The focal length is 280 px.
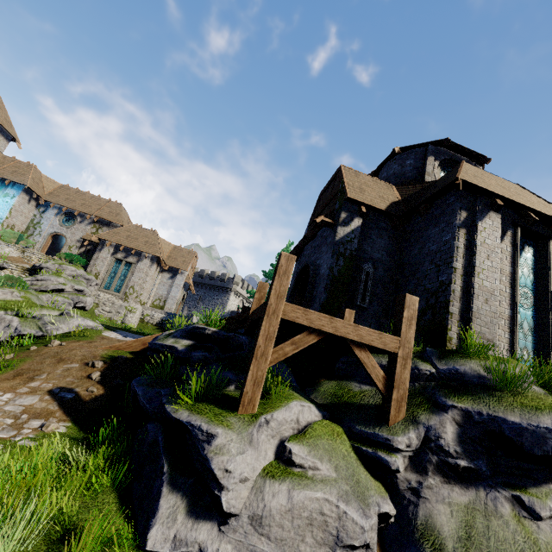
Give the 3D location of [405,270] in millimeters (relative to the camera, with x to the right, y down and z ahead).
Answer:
(5262, -227, 11188)

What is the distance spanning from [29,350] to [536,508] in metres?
13.6

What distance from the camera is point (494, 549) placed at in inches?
166

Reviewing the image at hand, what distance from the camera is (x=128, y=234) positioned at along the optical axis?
30.7m

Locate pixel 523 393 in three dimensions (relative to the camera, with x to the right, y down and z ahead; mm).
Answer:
(4934, 2343, 5492)

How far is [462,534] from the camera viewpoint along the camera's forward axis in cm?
440

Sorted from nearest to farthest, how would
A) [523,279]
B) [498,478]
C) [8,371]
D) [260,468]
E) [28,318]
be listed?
[260,468] → [498,478] → [8,371] → [523,279] → [28,318]

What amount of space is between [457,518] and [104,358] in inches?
394

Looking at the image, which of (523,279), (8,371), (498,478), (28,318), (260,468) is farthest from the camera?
(28,318)

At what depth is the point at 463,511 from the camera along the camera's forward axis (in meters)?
4.67

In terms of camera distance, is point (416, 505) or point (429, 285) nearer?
point (416, 505)

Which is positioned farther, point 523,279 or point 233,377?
point 523,279

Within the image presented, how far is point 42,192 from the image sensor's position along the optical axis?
3155 cm

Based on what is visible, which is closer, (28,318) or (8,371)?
(8,371)

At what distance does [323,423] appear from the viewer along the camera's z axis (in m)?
5.70

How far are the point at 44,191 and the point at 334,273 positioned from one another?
122 feet

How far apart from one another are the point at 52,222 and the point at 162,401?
35.7m

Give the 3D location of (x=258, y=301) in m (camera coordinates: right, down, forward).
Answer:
(-0.55, 0.79, 8.55)

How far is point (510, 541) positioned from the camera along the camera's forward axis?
14.0ft

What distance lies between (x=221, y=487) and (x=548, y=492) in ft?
17.9

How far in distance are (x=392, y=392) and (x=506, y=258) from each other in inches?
284

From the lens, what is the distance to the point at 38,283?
68.3 feet

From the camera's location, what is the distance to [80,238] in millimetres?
31328
